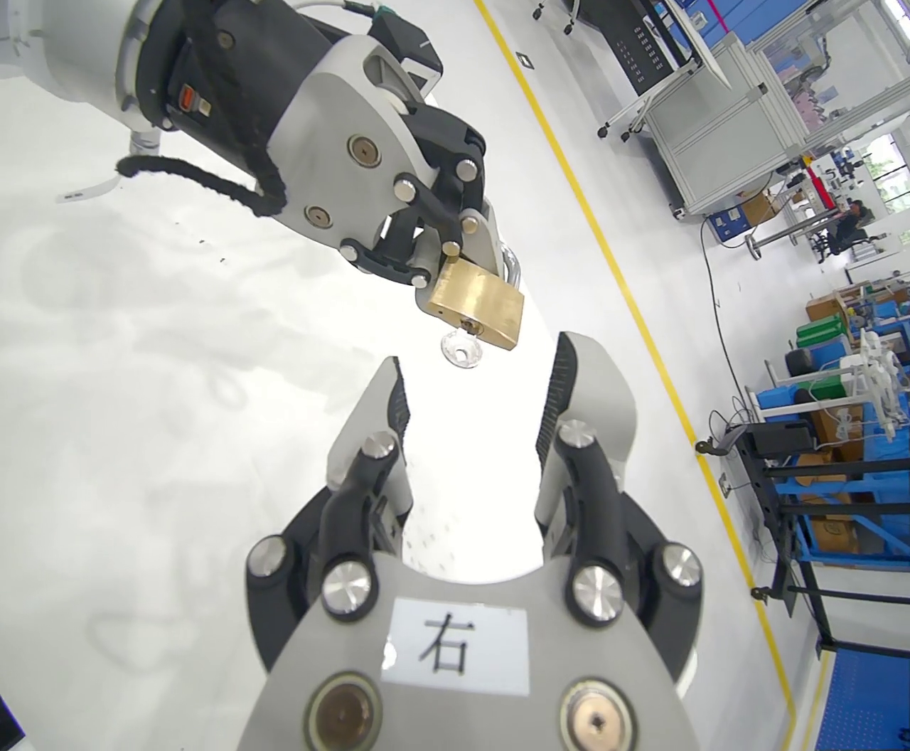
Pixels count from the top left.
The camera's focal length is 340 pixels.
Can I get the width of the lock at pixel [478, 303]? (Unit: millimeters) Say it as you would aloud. thirty millimetres
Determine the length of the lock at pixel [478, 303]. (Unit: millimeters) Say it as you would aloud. forty-five millimetres
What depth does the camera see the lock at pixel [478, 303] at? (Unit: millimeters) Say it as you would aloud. one hundred fifty-six millimetres
